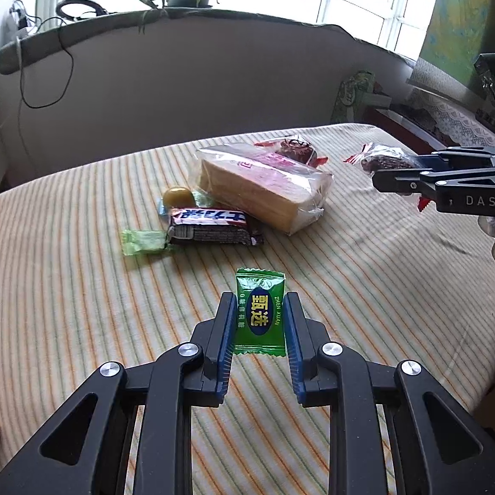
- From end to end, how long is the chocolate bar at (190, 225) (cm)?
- Approximately 7.2 cm.
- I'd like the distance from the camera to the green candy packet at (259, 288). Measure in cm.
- Roughly 12.1 cm from the viewpoint.
